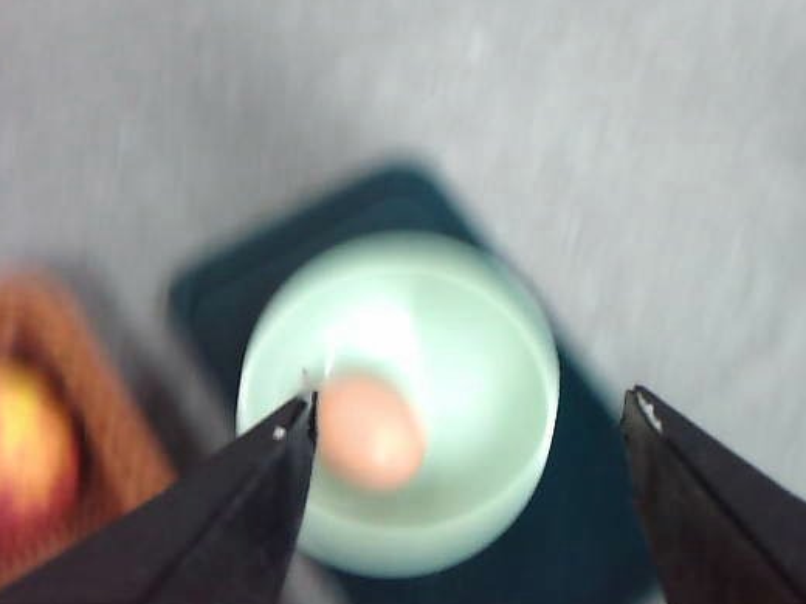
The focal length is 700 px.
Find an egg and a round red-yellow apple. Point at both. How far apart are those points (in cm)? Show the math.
Egg: at (371, 437), depth ≈ 34.2 cm
Round red-yellow apple: at (19, 440), depth ≈ 27.0 cm
Offset in the image plane ≈ 12.5 cm
Depth offset = 34.2 − 27.0 = 7.2 cm
Straight-line distance = √(offset in the image plane² + depth offset²) = √(12.5² + 7.2²) = 14.4 cm
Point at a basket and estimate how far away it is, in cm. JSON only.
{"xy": [22, 316], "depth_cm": 30.9}
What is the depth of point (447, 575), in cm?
33.0
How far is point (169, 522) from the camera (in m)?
0.08
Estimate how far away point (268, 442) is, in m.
0.10
